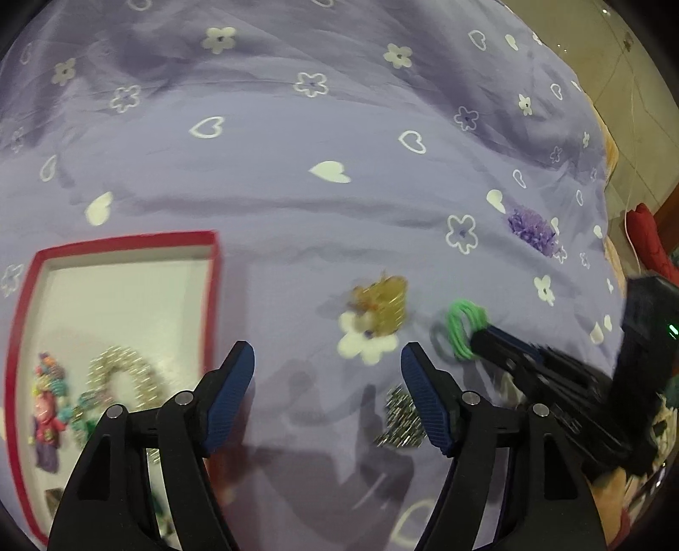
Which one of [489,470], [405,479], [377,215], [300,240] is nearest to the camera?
[489,470]

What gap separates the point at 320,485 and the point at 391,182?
0.868 ft

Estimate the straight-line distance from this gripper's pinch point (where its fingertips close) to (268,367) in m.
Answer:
0.049

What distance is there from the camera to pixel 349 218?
0.215 meters

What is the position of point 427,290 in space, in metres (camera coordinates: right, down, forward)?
(0.080, 0.010, 0.201)

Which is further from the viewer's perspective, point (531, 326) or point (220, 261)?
point (531, 326)

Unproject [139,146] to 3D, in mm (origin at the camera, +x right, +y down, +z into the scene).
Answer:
(-204, -143, 203)

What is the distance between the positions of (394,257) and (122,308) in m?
0.219

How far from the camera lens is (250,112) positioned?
240mm

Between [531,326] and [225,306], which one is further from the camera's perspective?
[531,326]

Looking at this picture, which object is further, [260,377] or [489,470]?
[260,377]

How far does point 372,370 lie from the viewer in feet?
0.548

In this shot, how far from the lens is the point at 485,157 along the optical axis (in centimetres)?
32.4

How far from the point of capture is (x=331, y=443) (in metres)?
0.138

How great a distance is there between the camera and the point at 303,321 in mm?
175

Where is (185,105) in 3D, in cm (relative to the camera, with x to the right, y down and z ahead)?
(-16.7, -20.3, 22.3)

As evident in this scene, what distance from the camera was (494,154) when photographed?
33.9 cm

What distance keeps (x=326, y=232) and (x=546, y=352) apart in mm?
204

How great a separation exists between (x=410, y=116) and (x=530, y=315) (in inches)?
11.56

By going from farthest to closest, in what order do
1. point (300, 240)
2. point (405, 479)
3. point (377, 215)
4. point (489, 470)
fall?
point (377, 215)
point (300, 240)
point (405, 479)
point (489, 470)

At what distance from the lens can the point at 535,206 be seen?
34.5cm

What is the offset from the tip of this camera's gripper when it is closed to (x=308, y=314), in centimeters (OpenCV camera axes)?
(-1.3, -1.1, 4.8)

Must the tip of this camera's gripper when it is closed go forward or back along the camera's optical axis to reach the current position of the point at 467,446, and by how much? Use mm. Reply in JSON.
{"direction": "back", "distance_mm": 77}

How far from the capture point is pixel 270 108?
0.248 m

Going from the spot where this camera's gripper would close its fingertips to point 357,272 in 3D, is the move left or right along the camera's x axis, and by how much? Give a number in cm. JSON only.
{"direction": "right", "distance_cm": 2.2}

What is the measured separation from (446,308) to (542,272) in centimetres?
17.7

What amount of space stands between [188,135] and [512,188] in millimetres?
456
